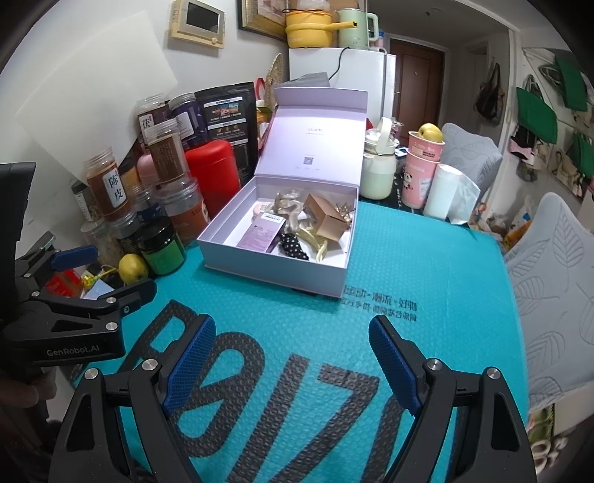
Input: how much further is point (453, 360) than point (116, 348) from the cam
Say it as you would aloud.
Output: Thirteen centimetres.
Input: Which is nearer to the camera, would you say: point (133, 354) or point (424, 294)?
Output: Point (133, 354).
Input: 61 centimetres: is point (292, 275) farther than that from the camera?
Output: Nope.
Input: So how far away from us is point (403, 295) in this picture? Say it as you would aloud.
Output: Thirty-one centimetres.
